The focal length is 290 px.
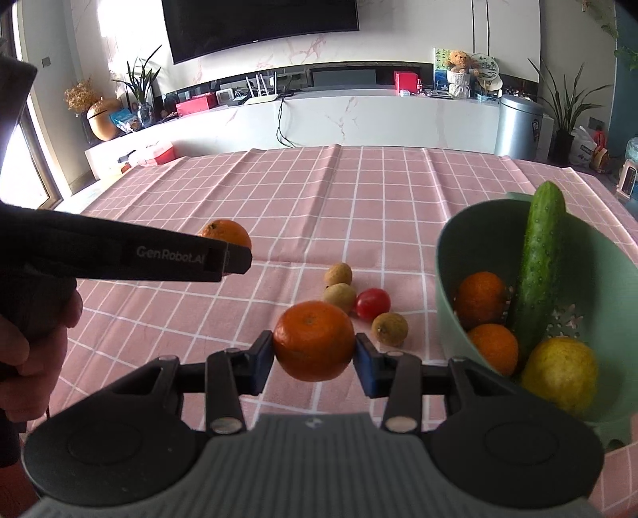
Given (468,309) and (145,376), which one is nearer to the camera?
(145,376)

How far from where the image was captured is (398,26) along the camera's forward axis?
1.24 metres

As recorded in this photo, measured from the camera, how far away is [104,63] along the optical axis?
1472 mm

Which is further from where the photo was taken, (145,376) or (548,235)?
(548,235)

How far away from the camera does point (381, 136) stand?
1528mm

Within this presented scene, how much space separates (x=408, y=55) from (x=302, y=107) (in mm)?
728

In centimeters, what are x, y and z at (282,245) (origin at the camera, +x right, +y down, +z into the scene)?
(-3.3, -2.4, 31.7)

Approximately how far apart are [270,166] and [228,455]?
502 millimetres

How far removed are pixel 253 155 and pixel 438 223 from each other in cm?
38.8

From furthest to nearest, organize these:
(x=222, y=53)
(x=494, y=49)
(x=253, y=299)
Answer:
(x=222, y=53)
(x=494, y=49)
(x=253, y=299)

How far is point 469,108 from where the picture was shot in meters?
1.30

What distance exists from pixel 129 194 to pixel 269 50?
4.990 ft

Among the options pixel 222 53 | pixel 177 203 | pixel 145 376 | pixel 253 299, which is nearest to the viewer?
pixel 145 376

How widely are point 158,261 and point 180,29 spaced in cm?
207.5

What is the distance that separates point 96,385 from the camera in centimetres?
20.7

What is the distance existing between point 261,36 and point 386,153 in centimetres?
147.5

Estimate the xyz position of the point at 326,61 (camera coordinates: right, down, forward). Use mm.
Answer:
(72, -1243, 1479)

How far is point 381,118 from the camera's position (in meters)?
1.46

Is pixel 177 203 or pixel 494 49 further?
pixel 494 49

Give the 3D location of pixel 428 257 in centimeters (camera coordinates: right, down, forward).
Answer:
(11.3, -1.1, 28.4)

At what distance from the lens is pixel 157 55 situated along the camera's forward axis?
1.48 meters

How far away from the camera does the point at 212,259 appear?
12.0cm

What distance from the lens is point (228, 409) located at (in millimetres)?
62
